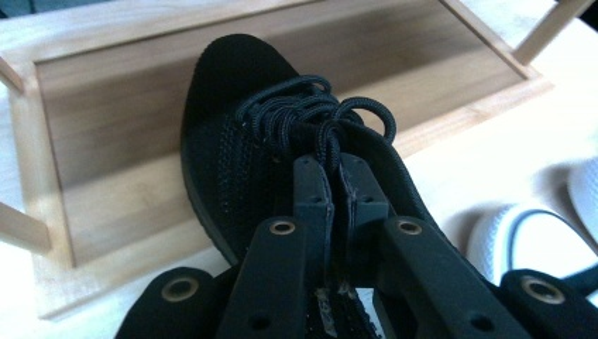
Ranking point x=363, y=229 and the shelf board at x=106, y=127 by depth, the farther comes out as the shelf board at x=106, y=127.
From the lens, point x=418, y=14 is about 353 millimeters away.
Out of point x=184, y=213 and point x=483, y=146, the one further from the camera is point x=483, y=146.
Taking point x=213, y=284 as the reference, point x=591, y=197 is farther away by 167 millimeters.
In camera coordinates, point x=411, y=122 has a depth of 275 millimeters.
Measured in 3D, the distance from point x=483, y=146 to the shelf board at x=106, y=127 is 320 millimeters.
